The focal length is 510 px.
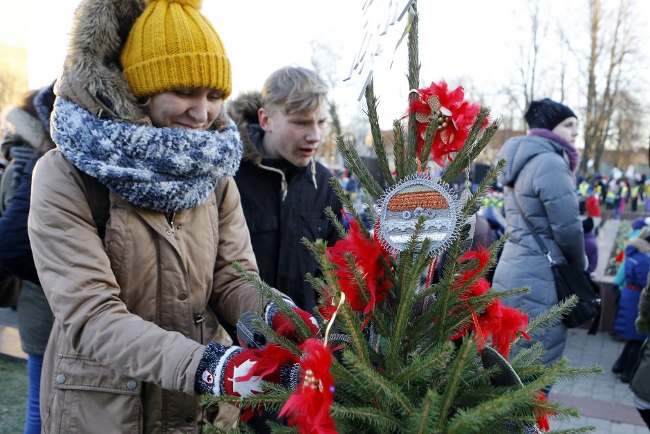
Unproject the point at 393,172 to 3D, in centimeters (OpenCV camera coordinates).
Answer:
(18, -12, 134)

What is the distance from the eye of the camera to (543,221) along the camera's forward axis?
3.73m

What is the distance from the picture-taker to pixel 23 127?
9.32ft

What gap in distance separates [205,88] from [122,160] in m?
0.39

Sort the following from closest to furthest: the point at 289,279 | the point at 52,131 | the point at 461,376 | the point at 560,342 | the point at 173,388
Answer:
the point at 461,376, the point at 173,388, the point at 52,131, the point at 289,279, the point at 560,342

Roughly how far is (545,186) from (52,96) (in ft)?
10.5

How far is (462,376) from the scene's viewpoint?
1152mm

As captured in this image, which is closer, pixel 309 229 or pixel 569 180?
pixel 309 229

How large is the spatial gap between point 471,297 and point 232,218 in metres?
1.11

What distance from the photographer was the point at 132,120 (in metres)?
1.64

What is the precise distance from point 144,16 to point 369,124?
0.96 metres

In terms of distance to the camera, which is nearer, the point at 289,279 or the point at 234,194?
the point at 234,194

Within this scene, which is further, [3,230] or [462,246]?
[3,230]

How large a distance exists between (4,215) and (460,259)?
2095 mm

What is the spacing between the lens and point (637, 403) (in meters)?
3.49

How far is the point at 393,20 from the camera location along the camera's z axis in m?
1.11

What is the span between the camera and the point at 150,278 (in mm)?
1657

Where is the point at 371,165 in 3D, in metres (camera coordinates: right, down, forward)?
(0.84, -0.92, 9.26)

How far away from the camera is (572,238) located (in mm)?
3604

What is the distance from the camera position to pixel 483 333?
3.93 ft

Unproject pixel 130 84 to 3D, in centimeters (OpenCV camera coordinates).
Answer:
(-66, -44, 173)

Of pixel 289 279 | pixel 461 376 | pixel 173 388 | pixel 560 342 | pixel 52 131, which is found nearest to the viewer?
pixel 461 376

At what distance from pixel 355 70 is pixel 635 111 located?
37.8 meters
